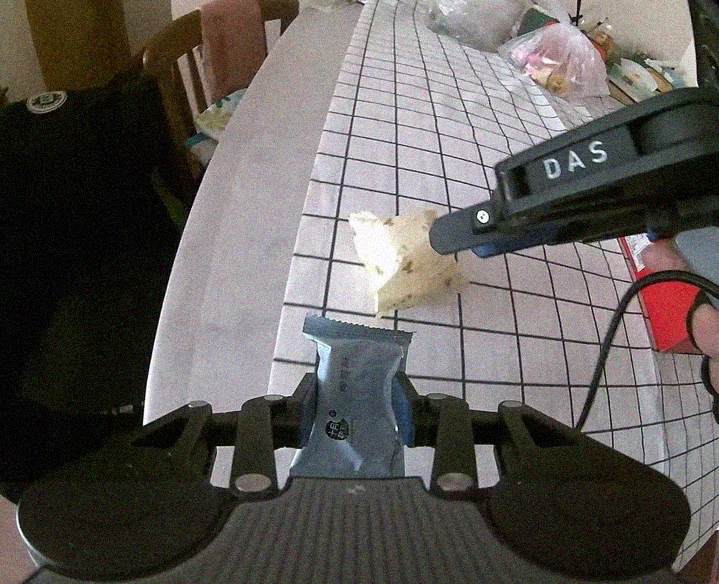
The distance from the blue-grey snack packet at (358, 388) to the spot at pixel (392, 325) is 0.084 m.
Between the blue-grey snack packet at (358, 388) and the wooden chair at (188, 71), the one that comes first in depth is the blue-grey snack packet.
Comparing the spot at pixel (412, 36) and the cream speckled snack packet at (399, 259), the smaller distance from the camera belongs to the cream speckled snack packet at (399, 259).
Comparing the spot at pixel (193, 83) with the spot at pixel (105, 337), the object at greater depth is the spot at pixel (193, 83).
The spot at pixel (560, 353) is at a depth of 0.232 m.
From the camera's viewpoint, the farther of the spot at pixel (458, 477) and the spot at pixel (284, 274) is the spot at pixel (284, 274).
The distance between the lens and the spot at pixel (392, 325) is 0.222 m.
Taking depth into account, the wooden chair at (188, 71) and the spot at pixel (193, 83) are 0.040 m apart.
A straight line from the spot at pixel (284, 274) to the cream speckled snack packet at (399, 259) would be 0.083 m long.
